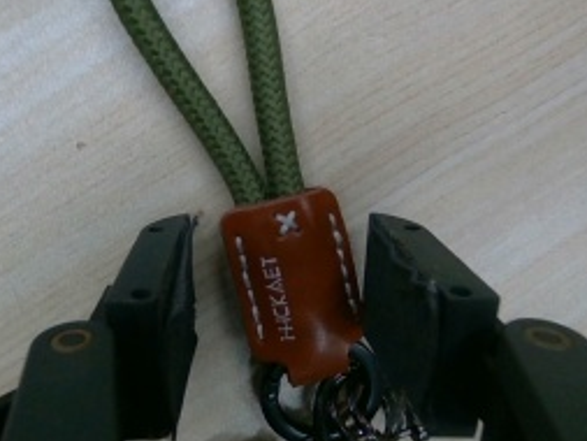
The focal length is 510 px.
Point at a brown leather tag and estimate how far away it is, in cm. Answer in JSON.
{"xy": [286, 244], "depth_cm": 10.0}
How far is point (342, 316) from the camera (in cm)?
10.3
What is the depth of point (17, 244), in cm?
10.4
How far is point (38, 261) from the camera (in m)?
0.105
